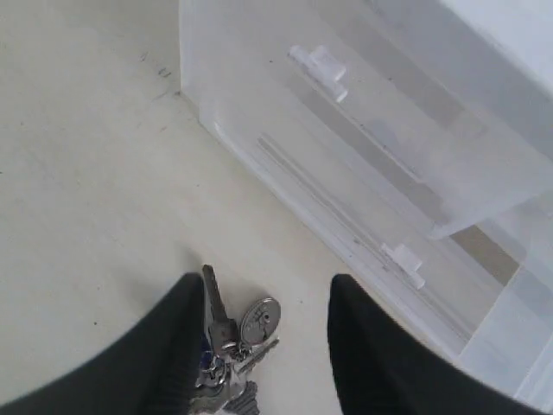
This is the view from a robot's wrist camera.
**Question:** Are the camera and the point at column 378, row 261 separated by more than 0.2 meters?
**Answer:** yes

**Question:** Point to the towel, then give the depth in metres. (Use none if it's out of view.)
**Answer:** none

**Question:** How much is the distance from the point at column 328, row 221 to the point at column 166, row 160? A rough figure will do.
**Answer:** approx. 0.14 meters

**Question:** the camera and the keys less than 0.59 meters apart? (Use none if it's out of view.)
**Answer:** yes

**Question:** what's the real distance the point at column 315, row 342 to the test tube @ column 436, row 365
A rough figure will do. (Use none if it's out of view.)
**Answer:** none

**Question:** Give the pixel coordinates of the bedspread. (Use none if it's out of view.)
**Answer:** none

